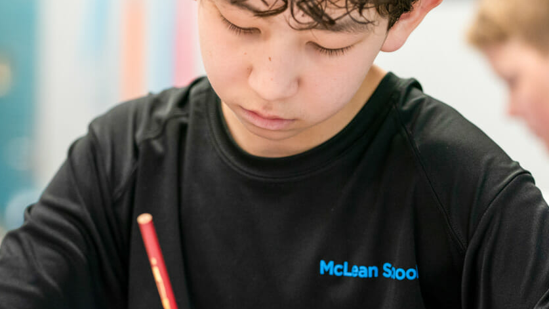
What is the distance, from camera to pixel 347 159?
72cm

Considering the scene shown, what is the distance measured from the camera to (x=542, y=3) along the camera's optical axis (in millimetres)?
1231

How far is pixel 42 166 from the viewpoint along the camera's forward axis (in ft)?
10.9

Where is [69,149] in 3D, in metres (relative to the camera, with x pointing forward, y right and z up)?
(0.82, -0.21, 0.00)

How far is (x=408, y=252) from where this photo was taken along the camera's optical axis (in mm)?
692

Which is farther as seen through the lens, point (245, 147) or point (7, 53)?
point (7, 53)

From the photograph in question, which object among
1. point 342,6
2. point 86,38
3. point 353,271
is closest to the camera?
point 342,6

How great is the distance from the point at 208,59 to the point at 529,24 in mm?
794

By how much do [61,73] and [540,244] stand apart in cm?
286

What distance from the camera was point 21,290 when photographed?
0.71m

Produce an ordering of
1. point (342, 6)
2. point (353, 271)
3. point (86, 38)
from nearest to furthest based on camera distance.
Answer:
point (342, 6)
point (353, 271)
point (86, 38)

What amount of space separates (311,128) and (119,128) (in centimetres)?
20

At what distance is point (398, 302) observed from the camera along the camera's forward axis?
0.69 m

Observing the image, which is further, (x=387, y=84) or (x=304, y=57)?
(x=387, y=84)

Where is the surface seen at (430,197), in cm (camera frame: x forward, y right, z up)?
(69, 14, -4)

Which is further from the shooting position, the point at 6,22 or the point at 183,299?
the point at 6,22

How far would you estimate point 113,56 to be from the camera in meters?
3.08

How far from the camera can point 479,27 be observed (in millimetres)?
1319

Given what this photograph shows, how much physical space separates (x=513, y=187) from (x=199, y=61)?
7.71 feet

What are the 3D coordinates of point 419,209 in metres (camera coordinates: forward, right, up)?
(0.70, 0.13, -0.05)

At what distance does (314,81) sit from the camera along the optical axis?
23.3 inches

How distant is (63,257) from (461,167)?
0.38m

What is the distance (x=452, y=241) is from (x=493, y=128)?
172 cm
